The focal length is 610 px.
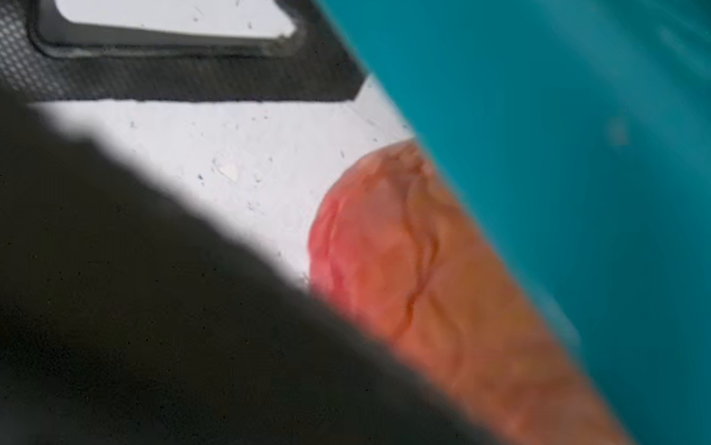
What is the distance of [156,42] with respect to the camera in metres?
0.112

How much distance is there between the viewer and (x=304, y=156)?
197 millimetres

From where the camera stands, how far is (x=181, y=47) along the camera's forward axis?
0.368 feet

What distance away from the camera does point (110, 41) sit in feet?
0.365

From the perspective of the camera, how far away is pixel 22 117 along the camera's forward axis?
0.087 ft
